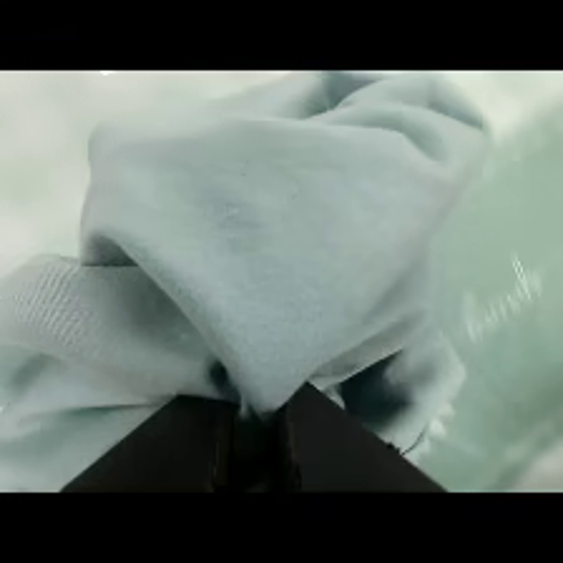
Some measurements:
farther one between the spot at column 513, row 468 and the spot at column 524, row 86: spot at column 524, row 86
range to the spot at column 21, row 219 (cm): 50.7
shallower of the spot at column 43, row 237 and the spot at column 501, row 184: spot at column 43, row 237
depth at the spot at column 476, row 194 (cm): 58.4
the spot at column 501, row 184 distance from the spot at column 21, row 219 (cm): 44.8
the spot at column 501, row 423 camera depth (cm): 51.9
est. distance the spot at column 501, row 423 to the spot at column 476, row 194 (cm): 21.7
